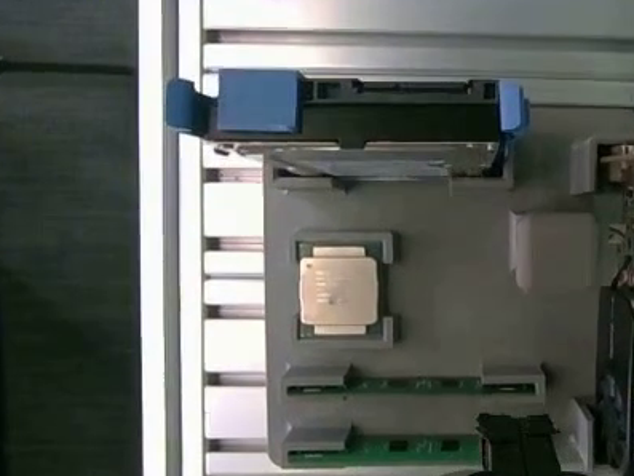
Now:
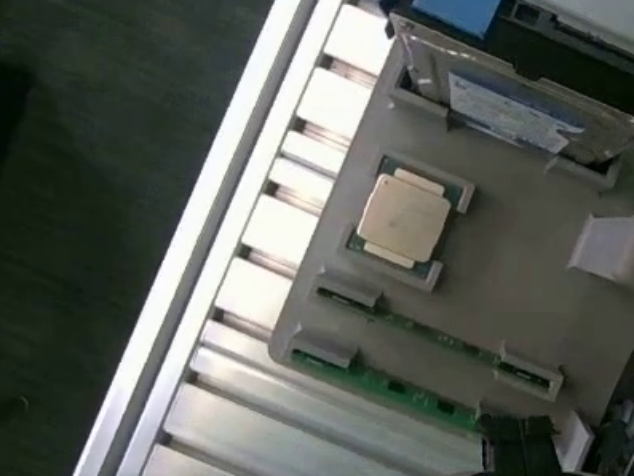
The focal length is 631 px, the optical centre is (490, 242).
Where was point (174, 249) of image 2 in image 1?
[147, 404]
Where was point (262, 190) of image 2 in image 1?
[204, 316]
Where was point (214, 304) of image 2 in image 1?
[206, 437]
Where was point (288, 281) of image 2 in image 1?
[263, 389]
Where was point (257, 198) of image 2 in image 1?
[203, 325]
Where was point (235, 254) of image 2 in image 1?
[205, 384]
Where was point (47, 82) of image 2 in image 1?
[8, 265]
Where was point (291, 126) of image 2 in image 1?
[205, 248]
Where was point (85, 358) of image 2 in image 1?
out of view
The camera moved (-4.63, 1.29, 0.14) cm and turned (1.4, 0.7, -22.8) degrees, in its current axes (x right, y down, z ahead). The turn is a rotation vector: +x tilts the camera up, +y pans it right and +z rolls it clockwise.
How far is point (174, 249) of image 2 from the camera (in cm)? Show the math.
In image 1: (147, 404)
Lens distortion: small
Without the rotation = (147, 404) rotated by (-1.4, -0.7, 22.8) degrees = (96, 272)
Disparity in x = 96 - 174 = -78 px
Pixels from centre = 96 - 490 = -394 px
Depth = (focal length * move right - pixels from centre * move ahead) / disparity = (631 * (-4.63) - (-394) * 0.14) / (-78) = (-2921.53 - (-55.16)) / (-78) = -2866.37 / (-78) = 36.7 cm
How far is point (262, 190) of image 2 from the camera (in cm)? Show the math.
In image 1: (204, 316)
Lens distortion: small
Without the rotation = (204, 316) rotated by (-1.4, -0.7, 22.8) degrees = (185, 213)
Disparity in x = 185 - 262 = -77 px
Pixels from centre = 185 - 490 = -305 px
Depth = (focal length * move right - pixels from centre * move ahead) / disparity = (631 * (-4.63) - (-305) * 0.14) / (-77) = (-2921.53 - (-42.7)) / (-77) = -2878.83 / (-77) = 37.4 cm
